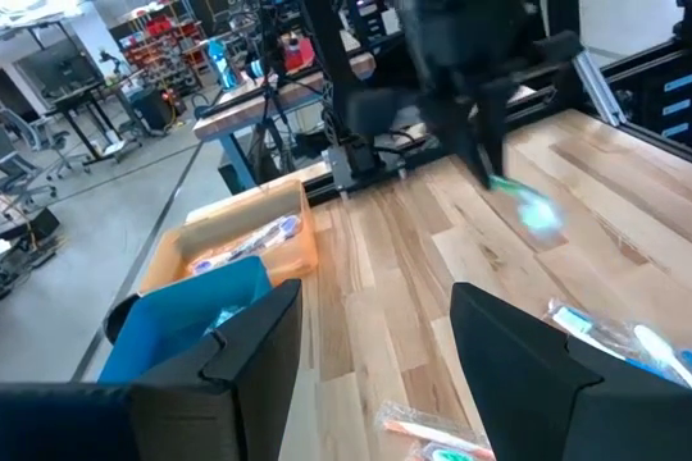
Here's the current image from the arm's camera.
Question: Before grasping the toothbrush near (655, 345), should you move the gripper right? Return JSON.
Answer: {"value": true}

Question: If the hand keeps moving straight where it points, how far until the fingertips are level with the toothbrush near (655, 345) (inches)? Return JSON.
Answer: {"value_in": 6.9}

